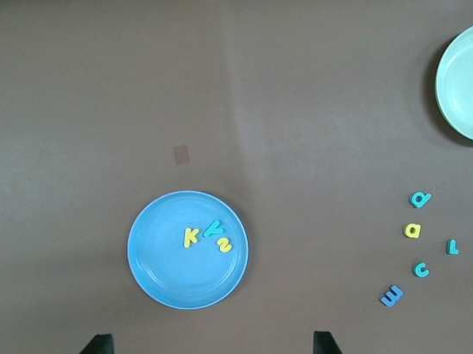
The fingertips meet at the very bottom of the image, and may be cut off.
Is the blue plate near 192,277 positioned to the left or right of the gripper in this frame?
left
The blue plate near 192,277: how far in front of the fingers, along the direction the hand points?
40.4 cm
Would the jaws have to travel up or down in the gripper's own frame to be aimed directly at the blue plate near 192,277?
down
